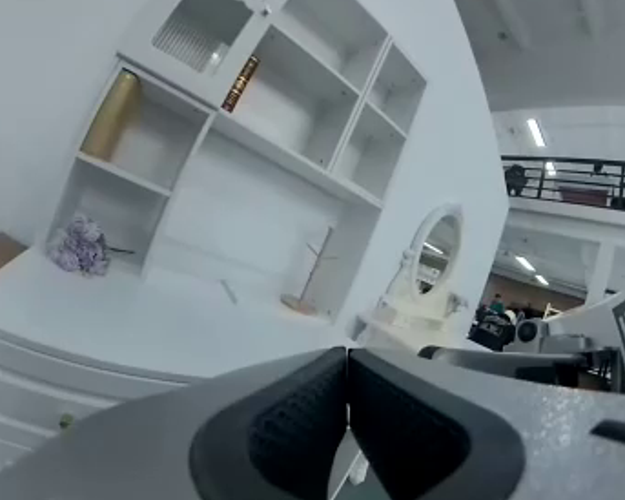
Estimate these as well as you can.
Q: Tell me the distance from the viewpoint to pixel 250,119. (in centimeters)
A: Roughly 93.4 cm from the viewpoint.
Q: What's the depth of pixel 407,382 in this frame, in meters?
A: 0.077 m from the camera.
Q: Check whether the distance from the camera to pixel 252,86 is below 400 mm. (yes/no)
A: No.
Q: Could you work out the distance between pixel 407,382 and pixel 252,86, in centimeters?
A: ~106.6 cm
